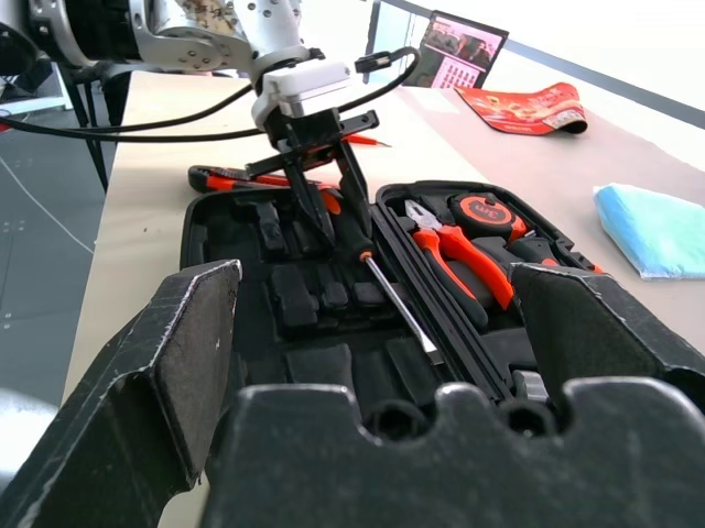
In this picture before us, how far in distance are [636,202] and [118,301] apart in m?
0.472

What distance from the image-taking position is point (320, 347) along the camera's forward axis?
246 millimetres

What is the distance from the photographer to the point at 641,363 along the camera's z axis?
0.200ft

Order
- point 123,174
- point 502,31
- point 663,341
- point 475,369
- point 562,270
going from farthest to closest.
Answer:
point 502,31, point 123,174, point 475,369, point 562,270, point 663,341

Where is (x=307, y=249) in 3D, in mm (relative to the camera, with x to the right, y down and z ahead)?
(-31, -7, 310)

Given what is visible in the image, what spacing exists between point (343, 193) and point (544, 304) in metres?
0.257

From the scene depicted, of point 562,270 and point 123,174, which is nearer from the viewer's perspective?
point 562,270

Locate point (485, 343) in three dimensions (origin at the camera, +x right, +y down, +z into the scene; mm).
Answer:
(75, 48, 247)

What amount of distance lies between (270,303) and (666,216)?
1.376 feet

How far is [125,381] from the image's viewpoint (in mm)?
57

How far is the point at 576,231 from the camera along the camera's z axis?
43.3 centimetres

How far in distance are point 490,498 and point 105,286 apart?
29.6 cm

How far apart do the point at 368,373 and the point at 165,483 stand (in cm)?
17.1

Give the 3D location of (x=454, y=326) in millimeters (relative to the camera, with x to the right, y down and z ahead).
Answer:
(61, 40, 258)

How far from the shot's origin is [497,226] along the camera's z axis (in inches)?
13.99

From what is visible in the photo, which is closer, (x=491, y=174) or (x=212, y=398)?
(x=212, y=398)

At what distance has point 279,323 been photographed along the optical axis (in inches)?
9.99

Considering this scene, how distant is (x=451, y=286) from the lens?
28.0cm

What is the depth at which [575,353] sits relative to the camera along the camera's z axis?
7.7 cm

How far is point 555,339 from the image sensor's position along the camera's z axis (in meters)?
0.084

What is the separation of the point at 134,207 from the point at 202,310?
31.9cm

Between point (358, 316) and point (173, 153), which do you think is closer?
point (358, 316)

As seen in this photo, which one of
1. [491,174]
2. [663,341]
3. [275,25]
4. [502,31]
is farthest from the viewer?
[502,31]
